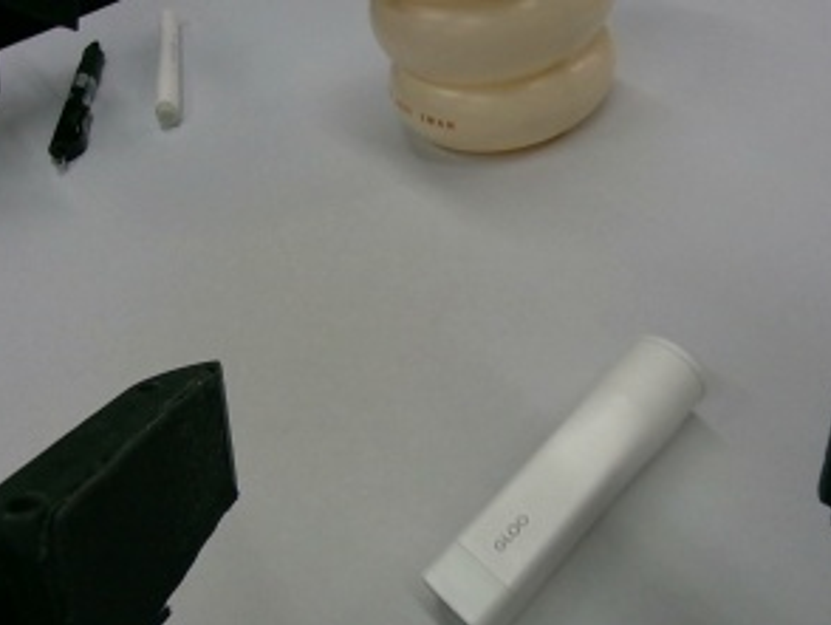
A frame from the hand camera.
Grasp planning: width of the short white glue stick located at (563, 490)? Best guess: 0.9 inches.
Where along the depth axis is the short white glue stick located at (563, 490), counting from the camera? Roughly 6.1 inches.
